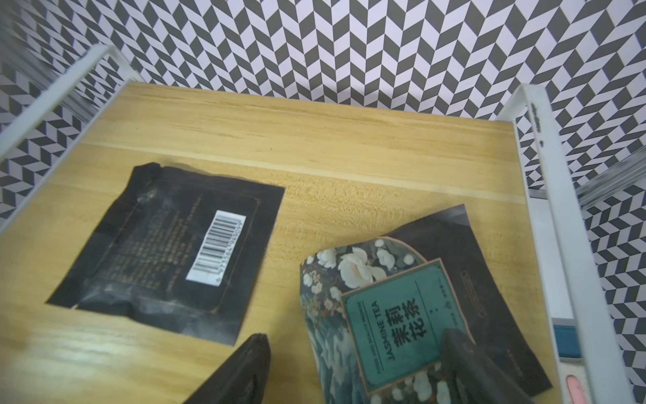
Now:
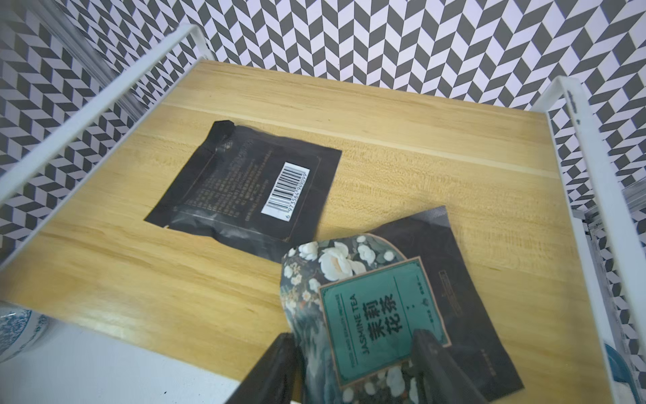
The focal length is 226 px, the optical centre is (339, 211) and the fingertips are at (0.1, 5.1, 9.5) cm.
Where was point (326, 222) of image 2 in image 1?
[264, 280]
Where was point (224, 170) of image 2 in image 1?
[144, 228]
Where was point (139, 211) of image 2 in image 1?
[47, 284]
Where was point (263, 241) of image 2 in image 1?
[188, 315]
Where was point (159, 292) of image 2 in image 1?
[68, 388]
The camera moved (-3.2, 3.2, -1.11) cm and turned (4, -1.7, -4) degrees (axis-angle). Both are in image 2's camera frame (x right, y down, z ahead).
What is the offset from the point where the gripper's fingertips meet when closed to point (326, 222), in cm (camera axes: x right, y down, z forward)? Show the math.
Match in image 1: (264, 280)
Lens distortion: small
With the camera's turn undone = (264, 280) rotated by (-4, 1.7, 4) degrees = (264, 292)
Parallax in y = 292 − 222 = 70 px
Pixels from centre = 292 − 211 = 81 px
Depth = (focal length × move down − pixels from centre × move ahead) / parallax = (226 × 3.2 − 81 × (-1.11)) / 70 = (723.2 − (-89.91)) / 70 = 813.11 / 70 = 11.6 cm
Right of the camera = (x − centre x) × depth / focal length = (326 − 339) × 11.6 / 226 = -0.7 cm
Down from the camera = (y − centre y) × depth / focal length = (222 − 211) × 11.6 / 226 = 0.6 cm
From the fingertips = (right, down, depth) − fingertips = (-0.7, 0.6, 11.6) − (0.1, 5.1, 9.5) = (-0.8, -4.5, 2.1) cm
Is that point where the fingertips would close? no
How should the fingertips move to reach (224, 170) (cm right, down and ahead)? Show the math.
Match in image 1: (144, 228)
Lens distortion: small
With the camera's turn undone = (144, 228) rotated by (-4, 1.7, 4) degrees = (153, 230)
Parallax in x = 153 − 224 = -71 px
Pixels from centre = 153 − 339 = -186 px
Depth = (focal length × move right − pixels from centre × move ahead) / parallax = (226 × (-3.2) − (-186) × (-1.11)) / (-71) = (-723.2 − 206.46) / (-71) = -929.66 / (-71) = 13.1 cm
Right of the camera ≈ -6.7 cm
Down from the camera ≈ -2.2 cm
From the fingertips = (right, down, depth) − fingertips = (-6.7, -2.2, 13.1) − (0.1, 5.1, 9.5) = (-6.8, -7.3, 3.6) cm
Is that point where the fingertips would close? no
